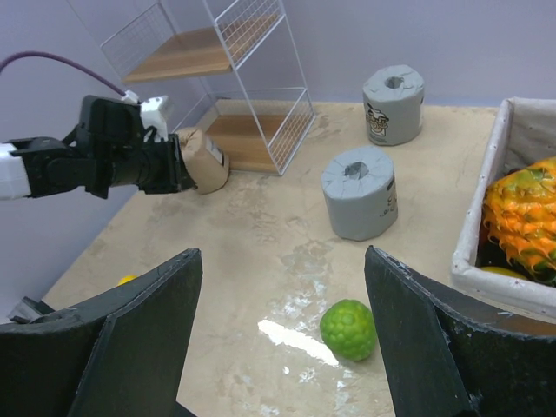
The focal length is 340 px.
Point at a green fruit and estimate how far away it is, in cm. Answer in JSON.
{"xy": [348, 332], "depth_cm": 41.1}
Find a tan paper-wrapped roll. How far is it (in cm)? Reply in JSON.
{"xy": [207, 164], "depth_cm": 70.5}
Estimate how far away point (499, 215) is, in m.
0.338
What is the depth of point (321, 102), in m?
0.849
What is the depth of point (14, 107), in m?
0.651
